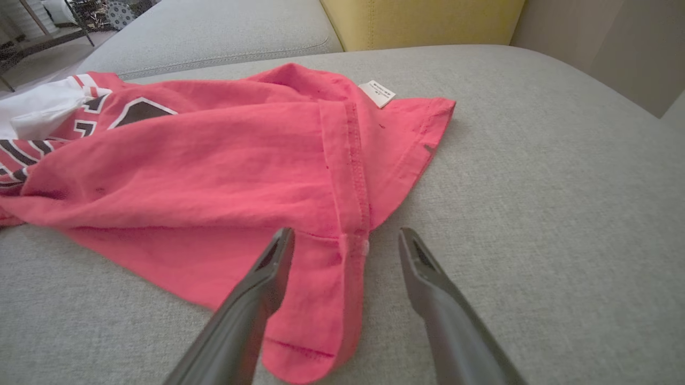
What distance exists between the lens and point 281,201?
0.128 meters

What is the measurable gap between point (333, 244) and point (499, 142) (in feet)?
0.519

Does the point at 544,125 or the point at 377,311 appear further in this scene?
the point at 544,125

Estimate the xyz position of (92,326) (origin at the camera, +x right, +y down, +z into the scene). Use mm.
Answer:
(-124, 56, 125)

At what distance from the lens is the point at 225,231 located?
14.2 cm

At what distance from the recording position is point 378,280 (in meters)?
0.135

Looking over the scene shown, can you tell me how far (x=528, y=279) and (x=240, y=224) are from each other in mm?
147

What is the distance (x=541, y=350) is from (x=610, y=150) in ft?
0.577

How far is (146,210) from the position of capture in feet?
0.419

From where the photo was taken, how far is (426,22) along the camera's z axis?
44.3 cm

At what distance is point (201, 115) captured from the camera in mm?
135

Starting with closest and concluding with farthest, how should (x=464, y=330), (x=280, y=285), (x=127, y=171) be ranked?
(x=464, y=330) → (x=280, y=285) → (x=127, y=171)

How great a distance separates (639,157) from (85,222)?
368mm

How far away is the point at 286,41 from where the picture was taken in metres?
0.498

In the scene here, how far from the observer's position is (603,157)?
7.41 inches

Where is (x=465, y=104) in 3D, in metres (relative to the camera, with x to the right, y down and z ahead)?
(0.109, -0.098, 0.234)

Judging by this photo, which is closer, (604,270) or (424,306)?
(424,306)

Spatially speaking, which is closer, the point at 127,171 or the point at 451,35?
the point at 127,171

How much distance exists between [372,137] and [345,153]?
6.2cm

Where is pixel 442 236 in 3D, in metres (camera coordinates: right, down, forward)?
(0.056, 0.012, 0.149)

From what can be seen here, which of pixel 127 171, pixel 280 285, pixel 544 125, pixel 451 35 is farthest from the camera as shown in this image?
pixel 451 35

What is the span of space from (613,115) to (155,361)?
0.383 m

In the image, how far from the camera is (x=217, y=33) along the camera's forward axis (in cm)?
50.5
